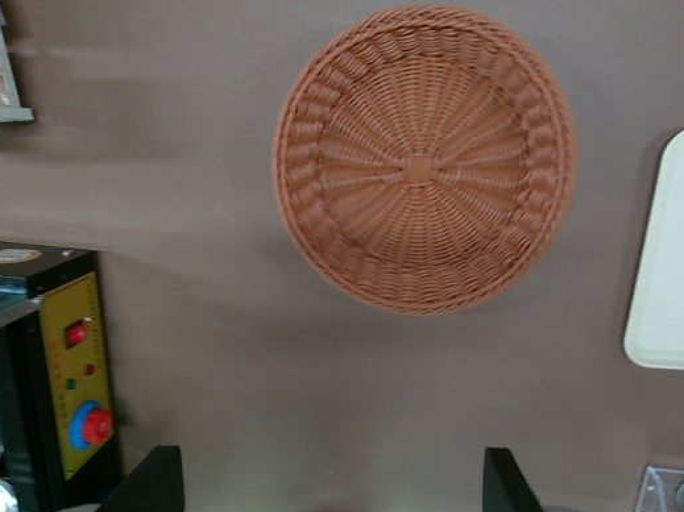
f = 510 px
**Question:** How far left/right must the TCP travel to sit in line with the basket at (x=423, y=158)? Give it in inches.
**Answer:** The left-right offset of the basket at (x=423, y=158) with respect to the end effector is 2.5 in right.

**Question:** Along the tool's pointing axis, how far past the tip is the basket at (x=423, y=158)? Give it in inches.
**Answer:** Measured along the approach axis, the fingertips are short of the basket at (x=423, y=158) by 15.5 in.

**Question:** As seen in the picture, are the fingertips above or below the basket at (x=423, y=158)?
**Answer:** In the picture, the fingertips are below the basket at (x=423, y=158).

